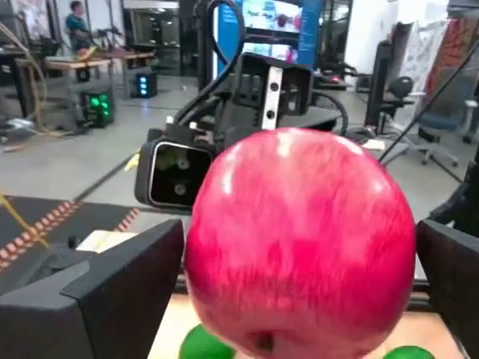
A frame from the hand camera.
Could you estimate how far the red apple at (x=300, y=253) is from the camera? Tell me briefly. Estimated at 8.3 centimetres.
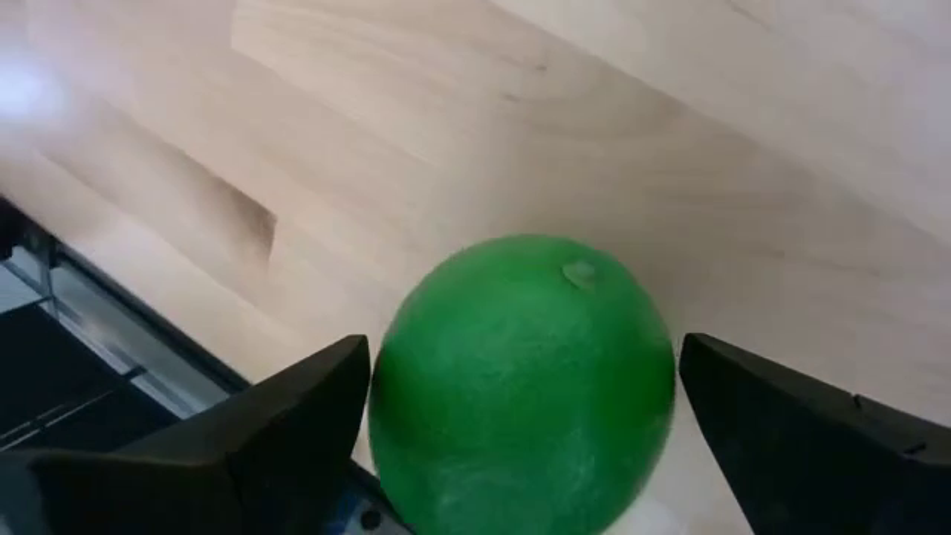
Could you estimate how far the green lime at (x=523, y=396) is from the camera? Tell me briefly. Estimated at 8.8 centimetres.
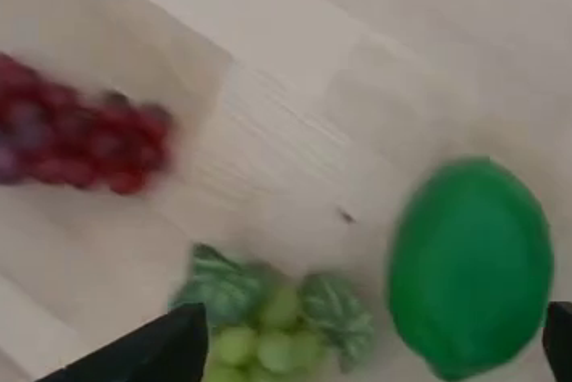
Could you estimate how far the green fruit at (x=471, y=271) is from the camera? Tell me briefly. Estimated at 18.4 centimetres.
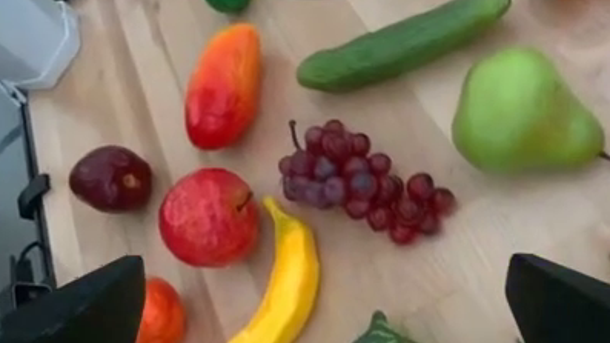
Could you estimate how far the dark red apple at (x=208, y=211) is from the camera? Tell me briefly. Estimated at 36.8 centimetres.
